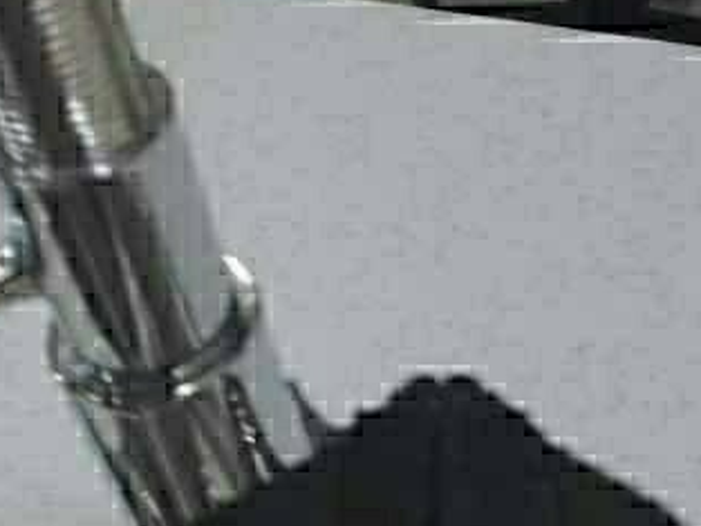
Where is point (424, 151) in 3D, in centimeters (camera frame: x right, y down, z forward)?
(3.4, -5.2, 66.9)

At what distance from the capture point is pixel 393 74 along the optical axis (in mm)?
712

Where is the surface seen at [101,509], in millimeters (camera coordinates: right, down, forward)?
(-94, 94, 557)

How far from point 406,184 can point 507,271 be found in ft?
0.242

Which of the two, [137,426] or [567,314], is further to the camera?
[567,314]

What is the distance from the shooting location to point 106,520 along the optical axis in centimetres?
55.4

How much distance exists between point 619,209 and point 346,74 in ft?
0.547

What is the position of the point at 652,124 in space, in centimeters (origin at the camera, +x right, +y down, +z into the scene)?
(13.8, -6.4, 65.7)

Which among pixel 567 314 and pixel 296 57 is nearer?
pixel 567 314

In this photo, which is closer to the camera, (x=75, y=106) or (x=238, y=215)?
(x=75, y=106)

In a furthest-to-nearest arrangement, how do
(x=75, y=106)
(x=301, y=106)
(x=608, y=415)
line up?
(x=301, y=106) → (x=608, y=415) → (x=75, y=106)

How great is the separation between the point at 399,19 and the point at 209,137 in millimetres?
120

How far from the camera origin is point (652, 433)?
538 mm

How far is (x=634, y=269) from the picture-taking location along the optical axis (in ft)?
1.957

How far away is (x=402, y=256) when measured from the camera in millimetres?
625

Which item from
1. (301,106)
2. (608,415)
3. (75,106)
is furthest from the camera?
(301,106)

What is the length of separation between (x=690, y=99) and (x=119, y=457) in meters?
0.458

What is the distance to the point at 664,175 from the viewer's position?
633 millimetres

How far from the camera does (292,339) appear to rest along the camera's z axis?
1.974 feet

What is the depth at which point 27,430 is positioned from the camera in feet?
1.941

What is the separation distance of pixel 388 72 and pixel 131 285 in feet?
1.600

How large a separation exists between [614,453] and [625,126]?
185mm

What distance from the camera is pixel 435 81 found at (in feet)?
2.305
